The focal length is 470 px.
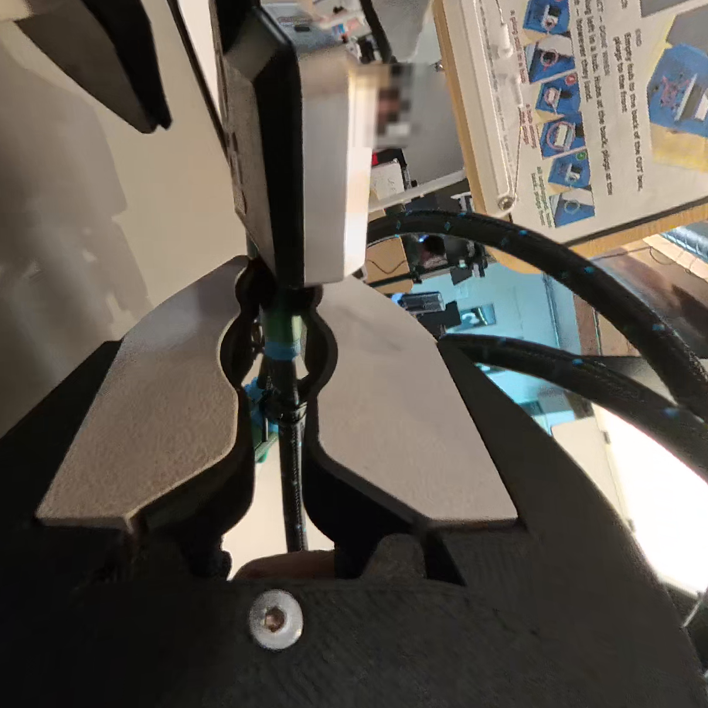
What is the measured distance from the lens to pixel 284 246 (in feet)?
0.264

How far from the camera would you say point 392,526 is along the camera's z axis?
0.230 ft

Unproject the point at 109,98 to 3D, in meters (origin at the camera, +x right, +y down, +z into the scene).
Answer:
(-0.055, -0.057, 0.092)

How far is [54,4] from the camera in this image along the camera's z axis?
0.072 metres

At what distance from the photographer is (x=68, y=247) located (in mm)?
130

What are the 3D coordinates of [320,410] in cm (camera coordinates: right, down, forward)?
(-0.7, 0.9, 8.1)

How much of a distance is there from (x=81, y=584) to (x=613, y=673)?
0.194 feet

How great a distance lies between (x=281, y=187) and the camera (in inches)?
2.89

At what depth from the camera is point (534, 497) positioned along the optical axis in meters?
0.074

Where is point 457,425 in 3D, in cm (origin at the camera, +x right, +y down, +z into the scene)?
(1.6, 1.1, 8.3)

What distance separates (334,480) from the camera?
73 mm

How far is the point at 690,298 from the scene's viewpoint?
3.981 m

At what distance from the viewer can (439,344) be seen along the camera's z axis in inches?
3.87
